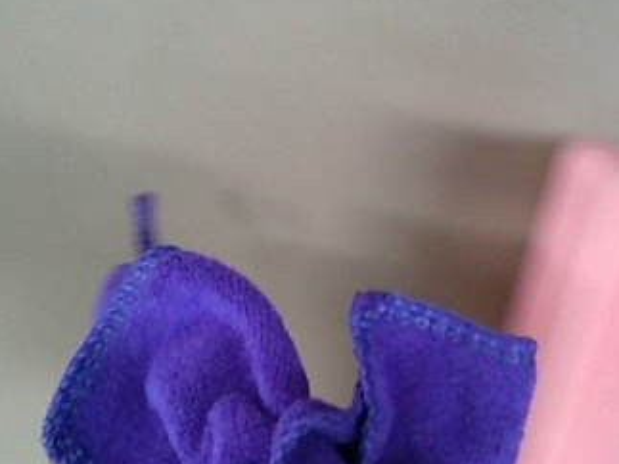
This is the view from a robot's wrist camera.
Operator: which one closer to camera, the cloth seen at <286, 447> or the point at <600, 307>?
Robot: the cloth seen at <286, 447>
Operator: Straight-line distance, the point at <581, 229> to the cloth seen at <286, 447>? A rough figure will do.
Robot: 250 millimeters
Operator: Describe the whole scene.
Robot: A crumpled purple cloth with stitched edges fills much of the bottom of the view. A smooth pink object stands at the right edge, and behind them is a plain, blurry greyish surface with soft shadows.
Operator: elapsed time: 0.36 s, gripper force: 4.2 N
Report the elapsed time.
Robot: 0.36 s
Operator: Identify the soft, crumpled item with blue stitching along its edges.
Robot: It is a purple cloth, bunched up near the bottom of the photo.
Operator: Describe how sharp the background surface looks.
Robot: Blurry and out of focus.
